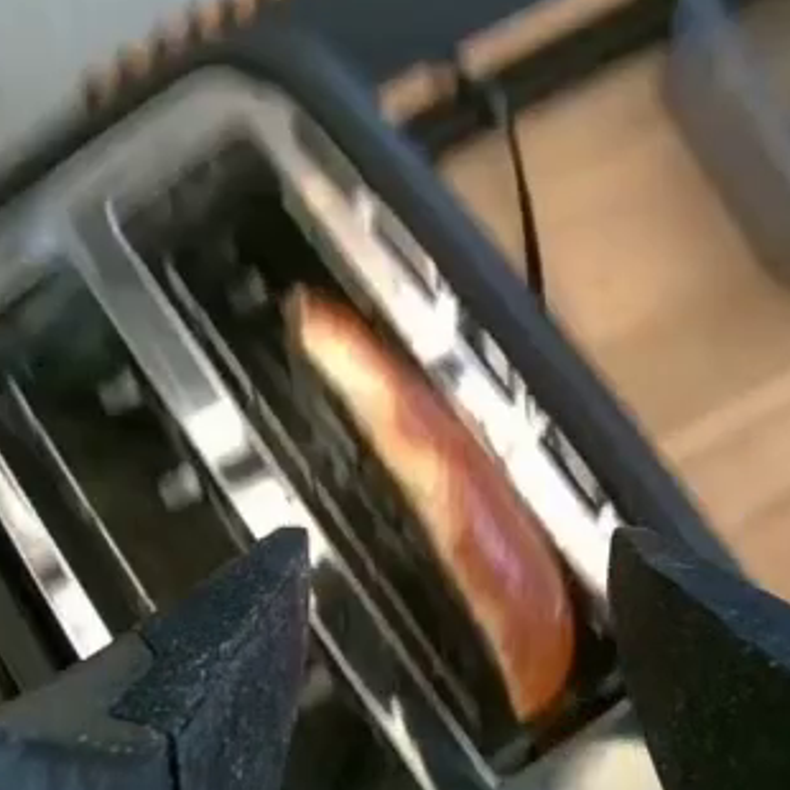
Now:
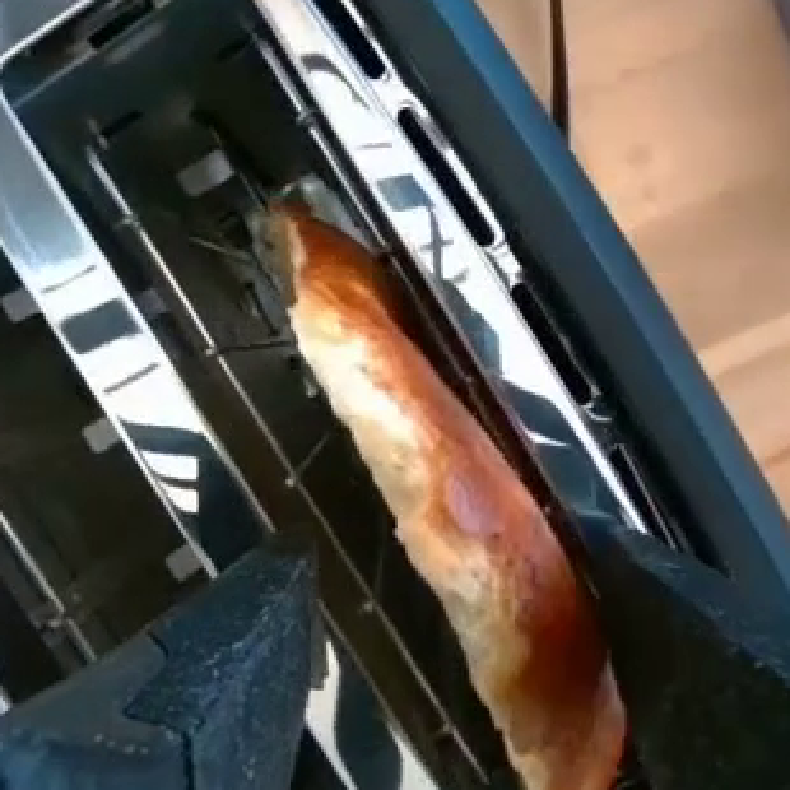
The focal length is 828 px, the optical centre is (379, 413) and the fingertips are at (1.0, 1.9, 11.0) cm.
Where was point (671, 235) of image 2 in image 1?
[638, 340]
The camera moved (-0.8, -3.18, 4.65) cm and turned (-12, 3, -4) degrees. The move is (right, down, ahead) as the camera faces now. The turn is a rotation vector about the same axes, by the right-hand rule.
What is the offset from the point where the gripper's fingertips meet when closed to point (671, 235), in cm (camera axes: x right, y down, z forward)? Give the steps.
In image 1: (638, 340)
Lens distortion: small
With the camera's turn undone = (638, 340) rotated by (12, -3, 4) degrees = (611, 180)
Disparity in x = 611 - 671 = -60 px
Pixels from centre = 611 - 379 = 232 px
Depth = (focal length · move right - pixels from centre · move ahead) / disparity = (828 · (-0.8) - 232 · 4.65) / (-60) = (-662.4 - 1078.8) / (-60) = -1741.2 / (-60) = 29.0 cm
Right of the camera = (x - centre x) · depth / focal length = (671 - 379) · 29.0 / 828 = 10.2 cm
Down from the camera = (y - centre y) · depth / focal length = (235 - 413) · 29.0 / 828 = -6.2 cm
From the fingertips = (right, down, depth) - fingertips = (10.2, -6.2, 29.0) - (1.0, 1.9, 11.0) = (9.2, -8.1, 18.0) cm
Between the fingers? no
